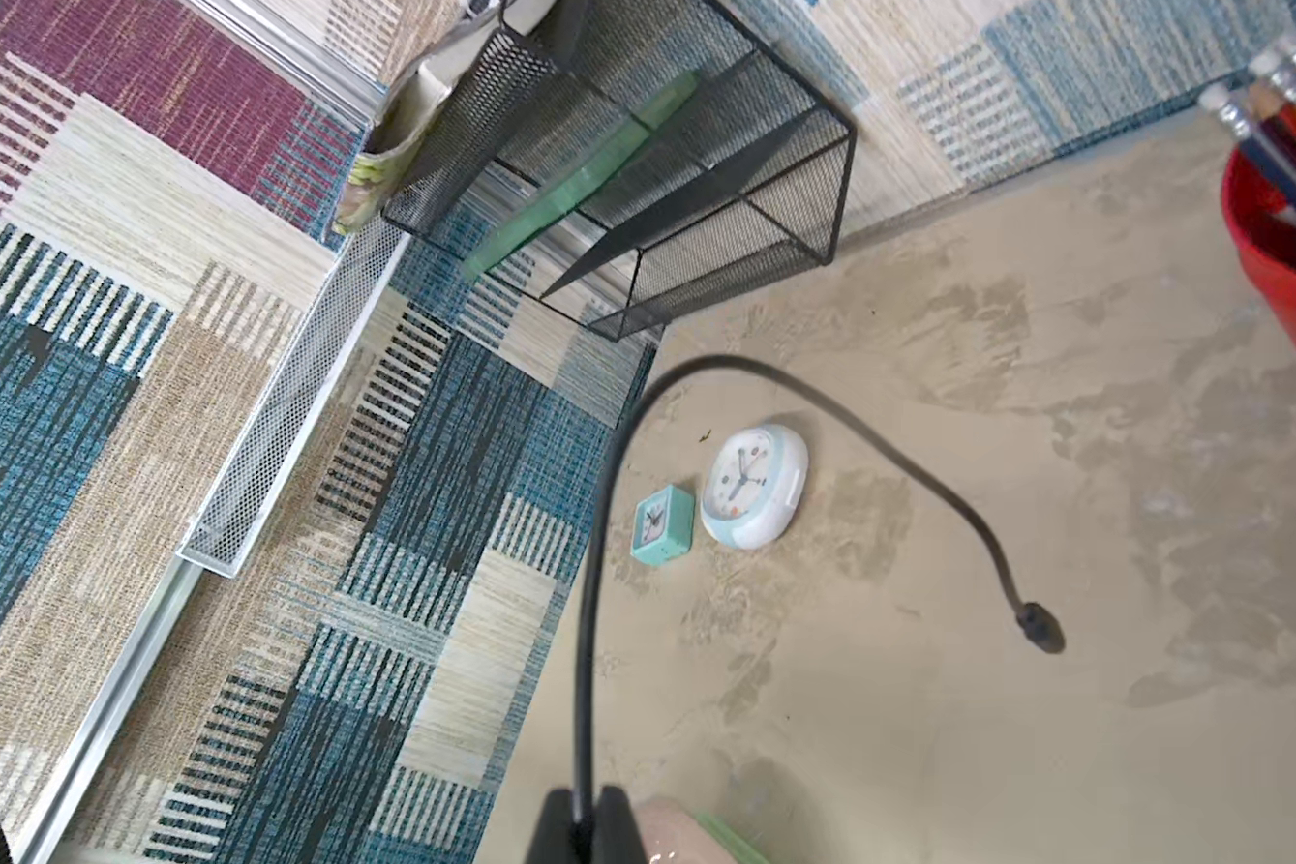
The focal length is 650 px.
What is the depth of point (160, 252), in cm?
66.1
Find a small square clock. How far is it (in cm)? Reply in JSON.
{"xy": [662, 520], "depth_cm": 65.9}
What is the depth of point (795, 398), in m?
0.610
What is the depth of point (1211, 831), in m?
0.276
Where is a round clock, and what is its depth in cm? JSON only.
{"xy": [759, 471], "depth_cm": 56.0}
